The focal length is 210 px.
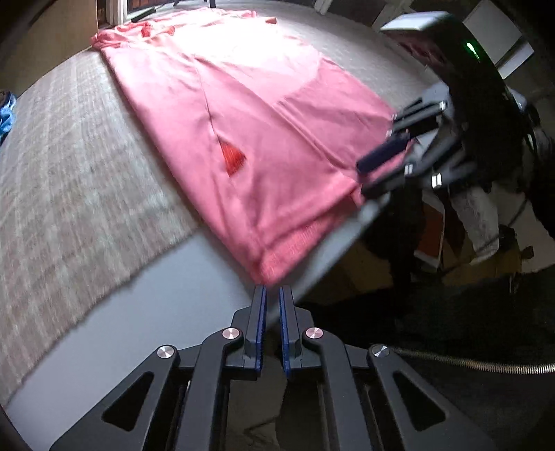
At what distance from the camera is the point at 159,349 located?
0.06 m

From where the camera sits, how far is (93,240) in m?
0.11

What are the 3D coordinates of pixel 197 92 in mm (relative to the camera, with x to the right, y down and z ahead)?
(-78, -144, 172)

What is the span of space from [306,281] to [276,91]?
8.10 inches

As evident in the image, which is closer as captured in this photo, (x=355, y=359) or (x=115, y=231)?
(x=355, y=359)

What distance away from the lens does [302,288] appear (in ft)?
0.48

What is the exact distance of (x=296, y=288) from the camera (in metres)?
0.14

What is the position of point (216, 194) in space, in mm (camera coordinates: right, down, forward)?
(-40, -27, 141)

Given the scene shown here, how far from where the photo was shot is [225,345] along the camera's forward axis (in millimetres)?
69

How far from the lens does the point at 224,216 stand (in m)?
0.14

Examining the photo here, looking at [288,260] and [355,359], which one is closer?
[355,359]

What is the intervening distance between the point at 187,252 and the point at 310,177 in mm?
116

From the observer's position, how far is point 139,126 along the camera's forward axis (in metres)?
0.14

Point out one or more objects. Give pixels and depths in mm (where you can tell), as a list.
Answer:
- grey woven mat (69,167)
- pink shirt (243,115): 178 mm
- light grey table (156,295): 113 mm

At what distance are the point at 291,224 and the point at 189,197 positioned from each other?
75 millimetres

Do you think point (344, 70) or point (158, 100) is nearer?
point (158, 100)

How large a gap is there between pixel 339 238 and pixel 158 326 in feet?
0.48

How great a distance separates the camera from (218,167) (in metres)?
0.15
